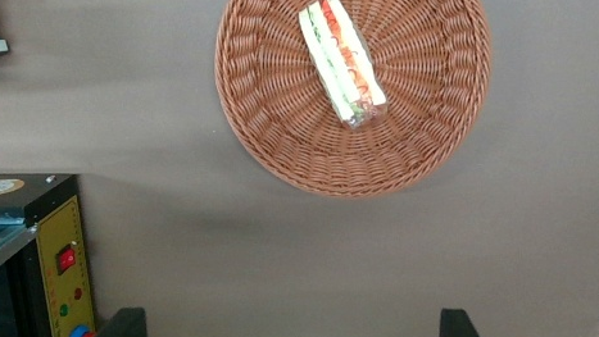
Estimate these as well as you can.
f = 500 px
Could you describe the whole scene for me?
A round brown wicker basket sits on a plain grey surface near the top of the view, with a wrapped sandwich inside it. At the lower left is part of a black and yellow machine with a red switch and some coloured buttons. Two dark gripper tips show at the bottom edge.
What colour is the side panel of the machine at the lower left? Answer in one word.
Yellow
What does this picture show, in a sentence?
It shows a wrapped sandwich in a round wicker basket on a grey surface, with part of a black and yellow machine off to the left.
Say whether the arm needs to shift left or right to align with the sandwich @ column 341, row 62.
right
